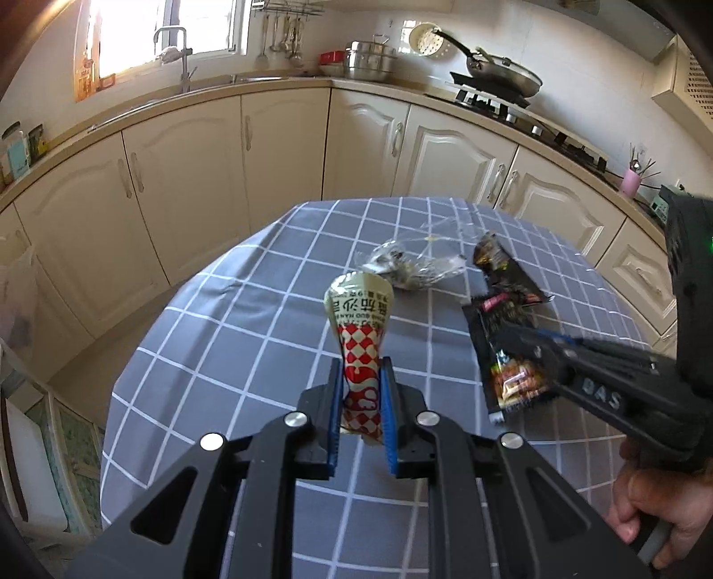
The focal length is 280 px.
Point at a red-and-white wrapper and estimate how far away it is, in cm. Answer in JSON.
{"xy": [357, 300], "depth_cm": 12.0}
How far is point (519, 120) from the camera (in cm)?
68.1
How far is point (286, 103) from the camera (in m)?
0.839
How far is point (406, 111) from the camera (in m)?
0.809
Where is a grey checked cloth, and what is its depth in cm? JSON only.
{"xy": [226, 360], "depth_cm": 14.7}
